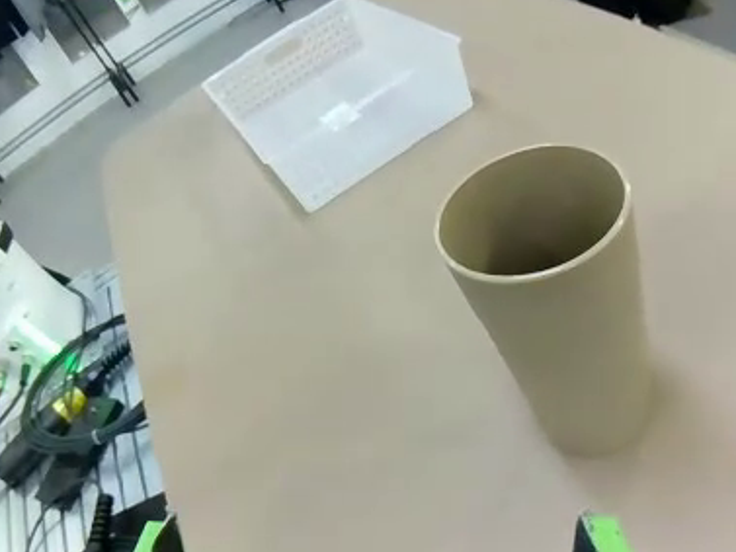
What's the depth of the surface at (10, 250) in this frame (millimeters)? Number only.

861

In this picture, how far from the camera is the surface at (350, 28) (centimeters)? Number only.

84.2

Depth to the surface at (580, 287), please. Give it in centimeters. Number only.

27.3

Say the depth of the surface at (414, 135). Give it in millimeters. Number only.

655

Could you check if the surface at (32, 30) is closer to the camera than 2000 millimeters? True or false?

False

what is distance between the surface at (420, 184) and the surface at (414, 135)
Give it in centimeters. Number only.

6.5

